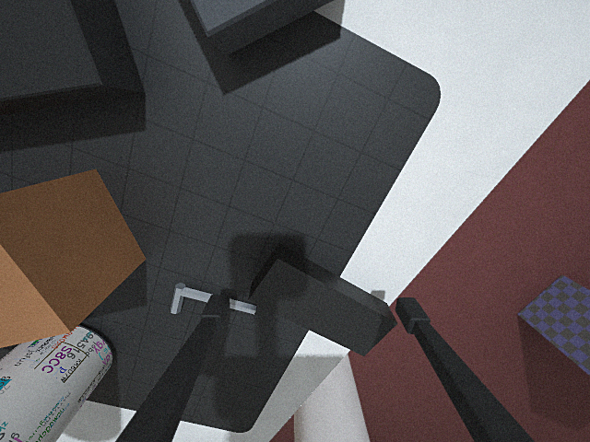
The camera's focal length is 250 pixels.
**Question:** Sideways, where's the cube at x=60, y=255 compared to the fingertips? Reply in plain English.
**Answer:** Approximately 10.6 centimeters to the left.

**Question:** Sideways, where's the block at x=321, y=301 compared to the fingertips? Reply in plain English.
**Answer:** Approximately 0.6 centimeters to the right.

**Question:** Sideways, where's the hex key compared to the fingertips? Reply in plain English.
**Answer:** Approximately 6.7 centimeters to the left.

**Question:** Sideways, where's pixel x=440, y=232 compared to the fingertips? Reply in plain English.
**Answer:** Approximately 7.9 centimeters to the right.

